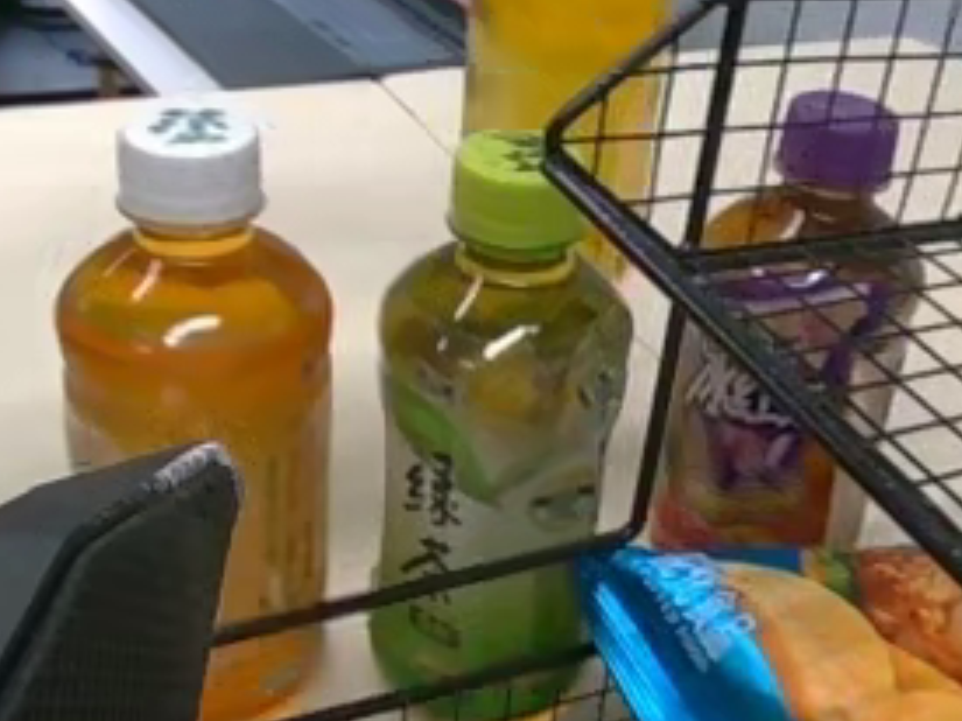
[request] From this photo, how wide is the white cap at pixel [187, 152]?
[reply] I'd say 2.8 cm.
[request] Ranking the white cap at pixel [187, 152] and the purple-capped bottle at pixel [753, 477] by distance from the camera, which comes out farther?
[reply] the purple-capped bottle
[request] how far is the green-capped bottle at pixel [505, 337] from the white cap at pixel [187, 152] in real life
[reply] About 7.7 cm apart.
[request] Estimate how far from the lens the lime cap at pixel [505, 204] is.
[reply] 29.1 cm, roughly.
